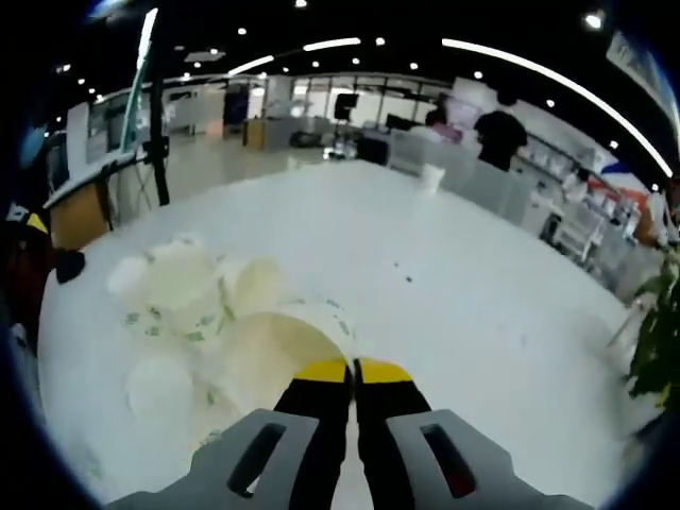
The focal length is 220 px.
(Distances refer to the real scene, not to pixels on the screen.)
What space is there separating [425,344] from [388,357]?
5.2 cm

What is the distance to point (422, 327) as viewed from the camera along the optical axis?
0.848ft

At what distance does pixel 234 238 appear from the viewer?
34.6cm

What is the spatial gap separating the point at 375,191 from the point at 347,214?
205mm

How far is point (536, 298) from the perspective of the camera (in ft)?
1.121

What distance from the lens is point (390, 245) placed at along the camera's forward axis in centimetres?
40.0

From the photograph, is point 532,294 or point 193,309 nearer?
point 193,309

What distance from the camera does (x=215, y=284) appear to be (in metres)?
0.166

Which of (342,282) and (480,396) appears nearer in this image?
(480,396)

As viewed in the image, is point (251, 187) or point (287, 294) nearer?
point (287, 294)

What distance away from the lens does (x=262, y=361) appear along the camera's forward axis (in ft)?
0.388

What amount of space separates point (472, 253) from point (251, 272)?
17.07 inches

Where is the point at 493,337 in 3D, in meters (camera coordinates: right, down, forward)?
(0.209, 0.115, 0.255)

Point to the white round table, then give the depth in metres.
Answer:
(478,320), 0.279 metres

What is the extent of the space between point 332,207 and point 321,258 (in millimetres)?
193

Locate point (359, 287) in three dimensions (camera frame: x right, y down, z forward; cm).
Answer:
(1.9, 4.2, 30.2)

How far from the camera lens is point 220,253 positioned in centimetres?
30.9

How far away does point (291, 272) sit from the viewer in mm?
303
